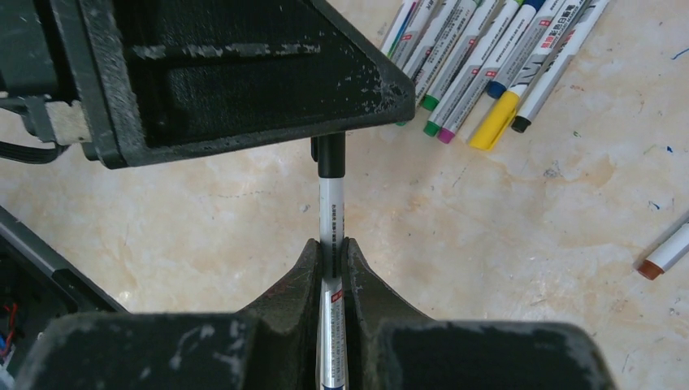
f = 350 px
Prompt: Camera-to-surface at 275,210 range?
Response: 27.9 cm

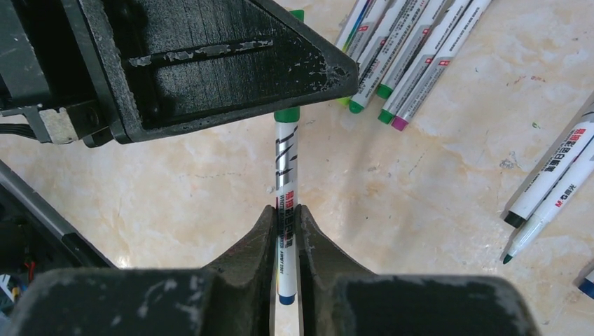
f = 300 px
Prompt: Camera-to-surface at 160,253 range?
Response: 30.1 cm

